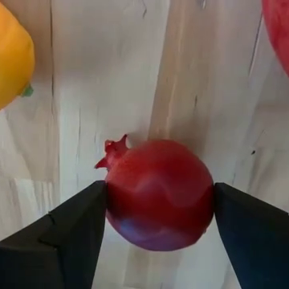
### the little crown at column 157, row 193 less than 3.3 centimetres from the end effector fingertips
Yes

